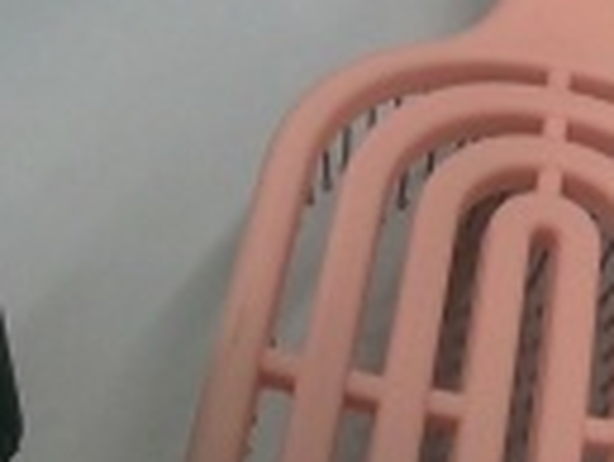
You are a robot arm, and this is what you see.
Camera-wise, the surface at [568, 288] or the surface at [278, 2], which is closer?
the surface at [568, 288]
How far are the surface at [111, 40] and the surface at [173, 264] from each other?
4.5 centimetres
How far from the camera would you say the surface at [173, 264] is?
16.9 centimetres
